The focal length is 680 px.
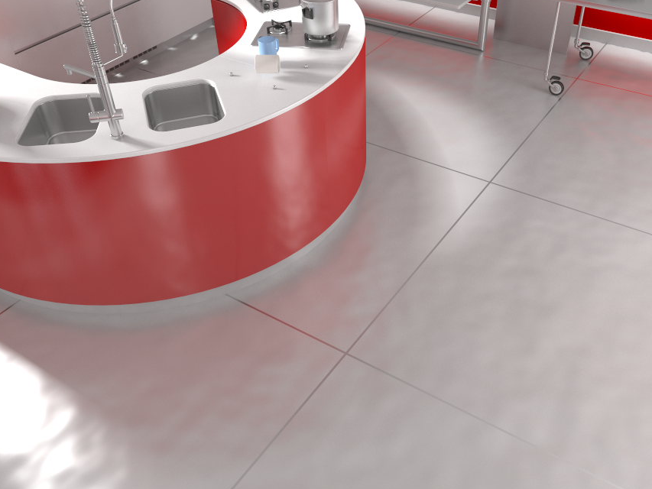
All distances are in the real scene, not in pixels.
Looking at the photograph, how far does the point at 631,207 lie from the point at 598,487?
1751mm

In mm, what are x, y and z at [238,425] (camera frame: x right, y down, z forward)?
(-344, 709, 2684)

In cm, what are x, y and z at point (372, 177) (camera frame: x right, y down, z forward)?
(27, -39, 394)

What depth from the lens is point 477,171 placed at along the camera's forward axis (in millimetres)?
3938

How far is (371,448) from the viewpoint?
2.58 m

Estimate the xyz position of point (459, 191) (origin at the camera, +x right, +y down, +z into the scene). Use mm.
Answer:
(754, -300, 3797)

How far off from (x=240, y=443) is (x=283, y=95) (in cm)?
144

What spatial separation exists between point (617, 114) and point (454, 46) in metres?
1.44

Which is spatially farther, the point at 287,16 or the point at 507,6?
the point at 507,6

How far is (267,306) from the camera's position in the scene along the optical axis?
3.18 m

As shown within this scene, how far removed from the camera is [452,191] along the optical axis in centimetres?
380

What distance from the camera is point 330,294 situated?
127 inches

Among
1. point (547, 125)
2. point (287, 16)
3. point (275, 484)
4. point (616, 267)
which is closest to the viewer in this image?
point (275, 484)

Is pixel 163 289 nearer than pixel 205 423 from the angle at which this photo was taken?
No

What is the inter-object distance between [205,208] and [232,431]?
0.91 m

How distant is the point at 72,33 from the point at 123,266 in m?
2.40

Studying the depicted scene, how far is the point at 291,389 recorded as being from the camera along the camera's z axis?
2.80 m

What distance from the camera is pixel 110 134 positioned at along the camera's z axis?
2710mm

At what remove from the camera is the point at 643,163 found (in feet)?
12.9

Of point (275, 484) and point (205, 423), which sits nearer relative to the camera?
point (275, 484)

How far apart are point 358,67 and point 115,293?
60.8 inches

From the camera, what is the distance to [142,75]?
5072mm

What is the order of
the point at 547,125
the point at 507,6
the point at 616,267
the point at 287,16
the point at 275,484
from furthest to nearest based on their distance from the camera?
the point at 507,6, the point at 547,125, the point at 287,16, the point at 616,267, the point at 275,484
